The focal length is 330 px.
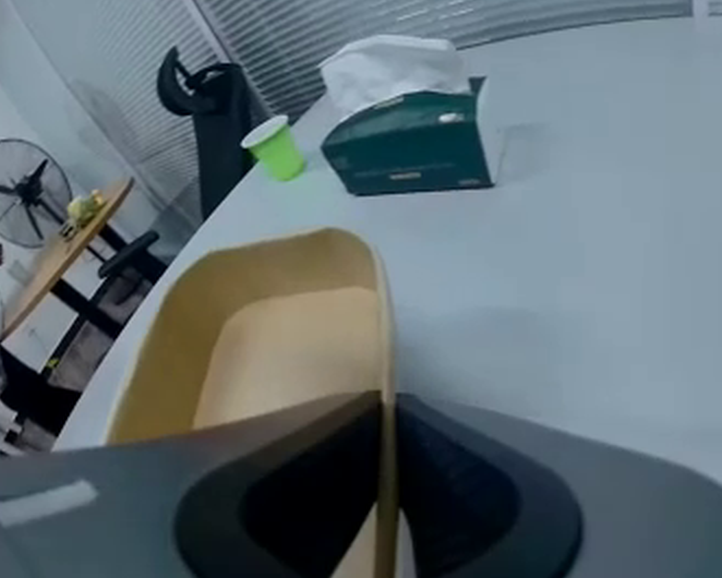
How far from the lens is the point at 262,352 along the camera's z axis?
0.178 m

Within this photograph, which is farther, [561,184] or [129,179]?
[129,179]

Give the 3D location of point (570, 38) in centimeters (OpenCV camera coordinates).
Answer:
(34.7, -41.0, 38.3)

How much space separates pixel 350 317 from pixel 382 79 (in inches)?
8.55

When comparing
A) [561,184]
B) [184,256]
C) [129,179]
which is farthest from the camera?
[129,179]

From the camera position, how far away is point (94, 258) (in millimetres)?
2422

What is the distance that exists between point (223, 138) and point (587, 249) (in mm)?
794

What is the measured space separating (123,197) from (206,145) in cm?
62.4

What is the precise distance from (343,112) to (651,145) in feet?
0.967

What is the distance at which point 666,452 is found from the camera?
11.1cm

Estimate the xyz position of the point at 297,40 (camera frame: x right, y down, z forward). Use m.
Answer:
(-0.168, -0.600, 0.660)

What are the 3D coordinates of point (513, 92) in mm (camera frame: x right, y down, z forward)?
(195, -249, 346)

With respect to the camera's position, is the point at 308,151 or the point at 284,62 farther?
the point at 284,62

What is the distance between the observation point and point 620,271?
169mm

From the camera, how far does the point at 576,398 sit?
148mm

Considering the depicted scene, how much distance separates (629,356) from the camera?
0.143 meters

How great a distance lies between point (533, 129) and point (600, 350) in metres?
0.244

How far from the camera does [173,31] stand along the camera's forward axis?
73.4 centimetres

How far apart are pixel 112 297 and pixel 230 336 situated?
3.068 m

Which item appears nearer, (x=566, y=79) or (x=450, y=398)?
(x=450, y=398)

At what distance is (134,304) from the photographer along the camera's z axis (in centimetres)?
226.8

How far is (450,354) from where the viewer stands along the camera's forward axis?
198 millimetres

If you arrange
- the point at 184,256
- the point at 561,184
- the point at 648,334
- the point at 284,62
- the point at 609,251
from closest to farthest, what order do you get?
the point at 648,334
the point at 609,251
the point at 561,184
the point at 184,256
the point at 284,62
